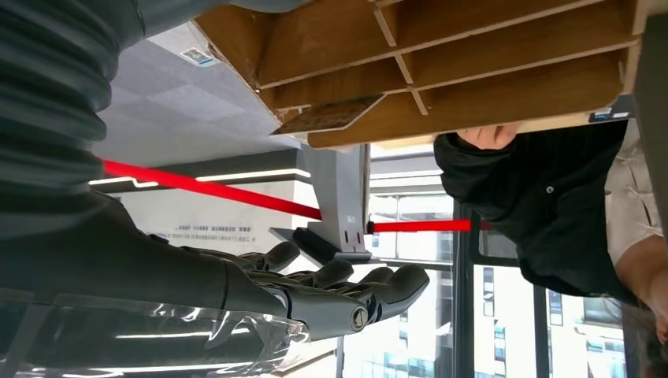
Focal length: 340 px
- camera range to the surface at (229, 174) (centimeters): 377
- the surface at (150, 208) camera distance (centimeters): 439
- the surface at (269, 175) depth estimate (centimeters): 348
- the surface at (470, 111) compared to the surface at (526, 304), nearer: surface at (470, 111)
